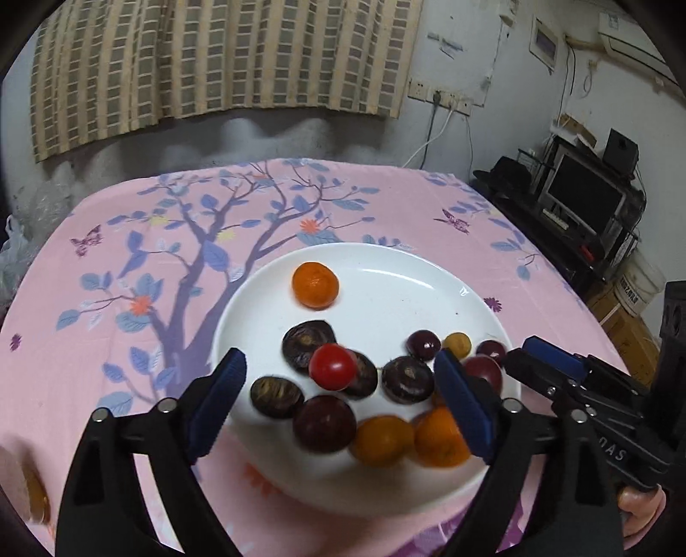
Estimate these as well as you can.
1. For this image, is pixel 166,261 less than 20 cm away from the camera?
A. No
B. Yes
A
2. How far is pixel 517,321 from me, looking through this camera?
A. 48.4 cm
B. 15.1 cm
C. 27.0 cm
C
3. I'd like the distance from the camera to pixel 558,290.
A. 31.8 cm
B. 49.3 cm
C. 20.5 cm
D. 76.3 cm
A
4. Which one's further back, pixel 342,271 or pixel 359,151?
A. pixel 359,151
B. pixel 342,271
A
5. Distance, pixel 558,290 to pixel 296,497?
A. 29.1 cm
B. 44.6 cm
B
6. Give me the range from the camera to pixel 296,497.
A. 5.3 cm
B. 2.6 cm
C. 1.3 cm
D. 10.8 cm
D
7. Looking at this photo, what's the depth of pixel 235,274?
A. 54.2 cm
B. 26.8 cm
B
